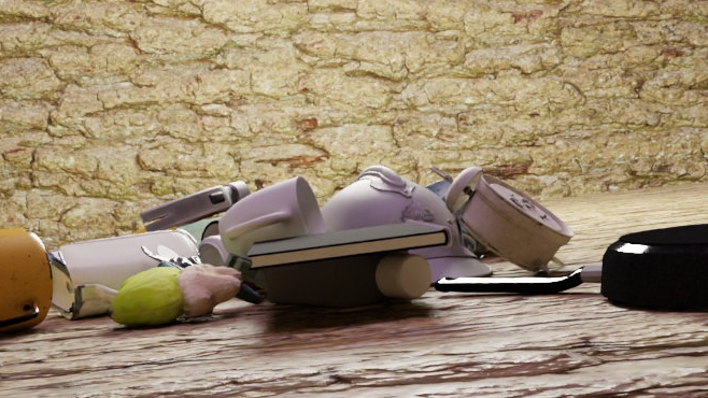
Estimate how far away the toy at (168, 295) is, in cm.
86.8
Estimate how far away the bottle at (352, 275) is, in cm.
86.3
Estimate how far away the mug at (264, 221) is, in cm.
95.0
